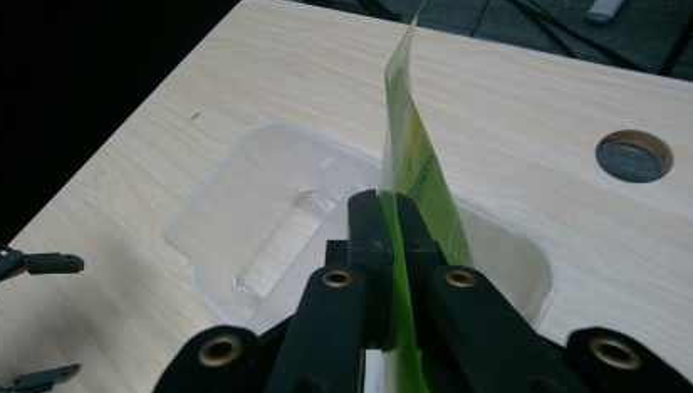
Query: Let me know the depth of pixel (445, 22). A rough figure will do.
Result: Depth: 142 cm.
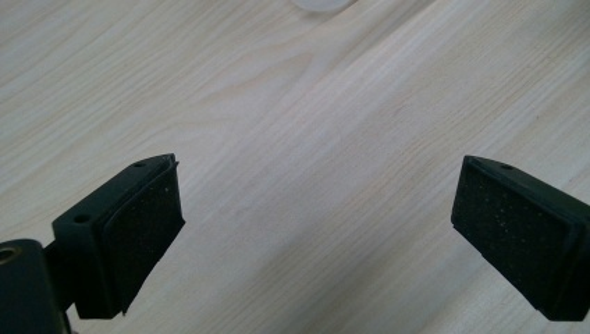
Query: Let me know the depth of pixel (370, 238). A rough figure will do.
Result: Depth: 13 cm.
